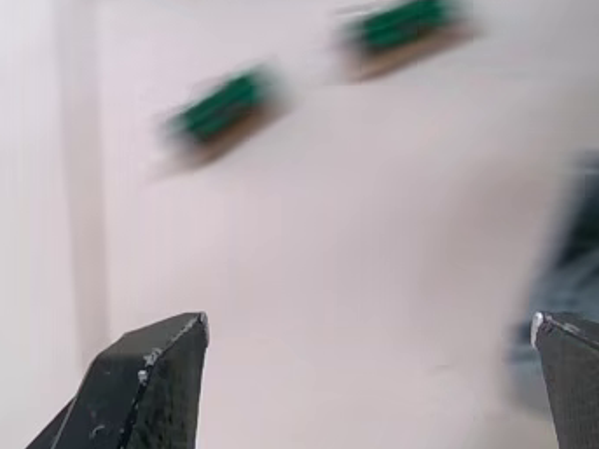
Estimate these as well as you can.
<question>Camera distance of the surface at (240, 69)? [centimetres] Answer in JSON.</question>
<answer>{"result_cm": 32.4}</answer>
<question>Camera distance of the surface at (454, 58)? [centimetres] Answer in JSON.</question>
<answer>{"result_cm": 29.6}</answer>
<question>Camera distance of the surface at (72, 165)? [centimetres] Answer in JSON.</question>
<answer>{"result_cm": 32.7}</answer>
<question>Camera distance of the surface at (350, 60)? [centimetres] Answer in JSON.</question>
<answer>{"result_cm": 30.9}</answer>
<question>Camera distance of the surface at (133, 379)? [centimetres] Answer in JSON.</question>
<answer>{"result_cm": 7.0}</answer>
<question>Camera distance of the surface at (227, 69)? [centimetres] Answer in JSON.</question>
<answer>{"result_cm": 32.6}</answer>
